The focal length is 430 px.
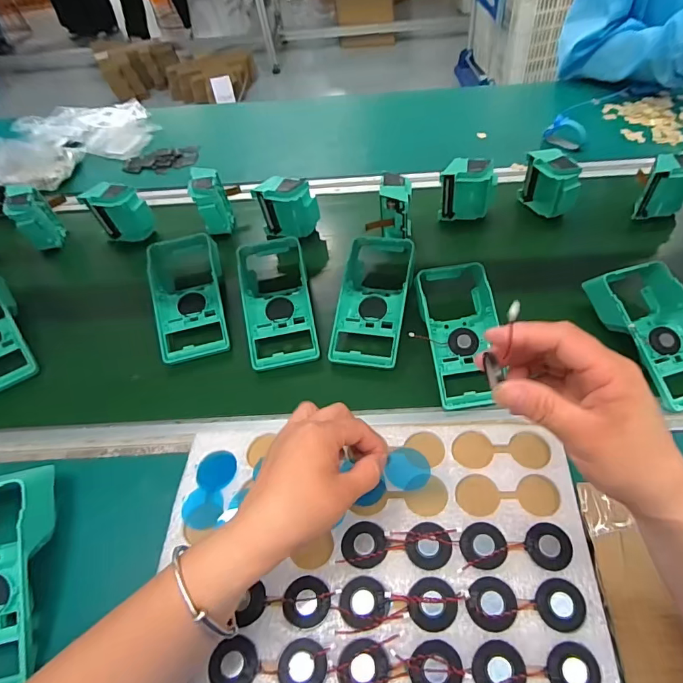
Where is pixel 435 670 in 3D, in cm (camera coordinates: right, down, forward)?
(6.3, 21.8, 25.6)

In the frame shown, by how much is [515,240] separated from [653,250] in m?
0.204

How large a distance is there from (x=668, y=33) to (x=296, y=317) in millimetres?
823

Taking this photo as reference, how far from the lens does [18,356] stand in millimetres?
610

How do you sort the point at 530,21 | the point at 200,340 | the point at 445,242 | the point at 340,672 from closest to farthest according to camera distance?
the point at 340,672, the point at 200,340, the point at 445,242, the point at 530,21

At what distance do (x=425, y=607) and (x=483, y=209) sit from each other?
1.810 ft

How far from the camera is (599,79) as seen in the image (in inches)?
34.50

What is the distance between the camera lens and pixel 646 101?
0.814m

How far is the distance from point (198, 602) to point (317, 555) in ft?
0.343

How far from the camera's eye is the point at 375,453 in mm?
309

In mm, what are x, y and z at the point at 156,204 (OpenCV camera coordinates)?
(-301, -221, 803)

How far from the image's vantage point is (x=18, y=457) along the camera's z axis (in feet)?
1.679

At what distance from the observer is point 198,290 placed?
614 millimetres

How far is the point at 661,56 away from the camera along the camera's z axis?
77.3cm

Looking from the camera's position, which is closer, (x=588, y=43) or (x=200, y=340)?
(x=200, y=340)

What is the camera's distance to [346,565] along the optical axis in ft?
1.008

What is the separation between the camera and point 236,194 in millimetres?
737

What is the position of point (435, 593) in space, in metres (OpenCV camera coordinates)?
(0.068, 0.181, 0.284)

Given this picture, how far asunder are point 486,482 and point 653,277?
1.217 feet

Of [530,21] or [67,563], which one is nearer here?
[67,563]

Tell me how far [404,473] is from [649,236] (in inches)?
22.49

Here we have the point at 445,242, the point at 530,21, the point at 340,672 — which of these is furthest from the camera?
the point at 530,21
